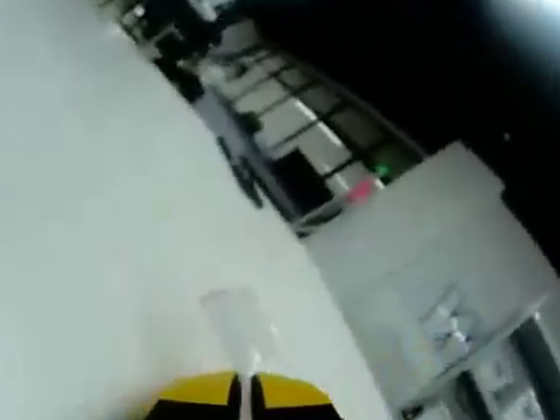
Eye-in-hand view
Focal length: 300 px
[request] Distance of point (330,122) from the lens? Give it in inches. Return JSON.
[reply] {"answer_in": 169.6}
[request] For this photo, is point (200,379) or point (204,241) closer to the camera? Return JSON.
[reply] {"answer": "point (200,379)"}
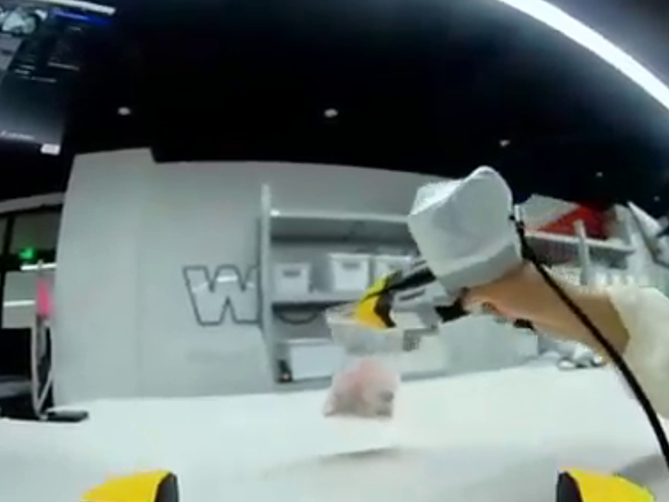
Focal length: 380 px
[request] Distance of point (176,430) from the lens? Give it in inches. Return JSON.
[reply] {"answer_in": 20.3}
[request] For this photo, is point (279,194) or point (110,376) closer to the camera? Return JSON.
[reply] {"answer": "point (110,376)"}
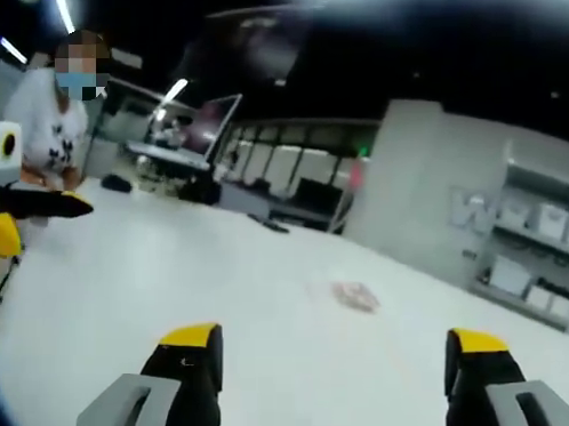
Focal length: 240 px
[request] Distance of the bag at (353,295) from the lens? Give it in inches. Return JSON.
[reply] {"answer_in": 14.8}
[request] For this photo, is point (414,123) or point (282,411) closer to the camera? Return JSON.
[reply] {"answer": "point (282,411)"}
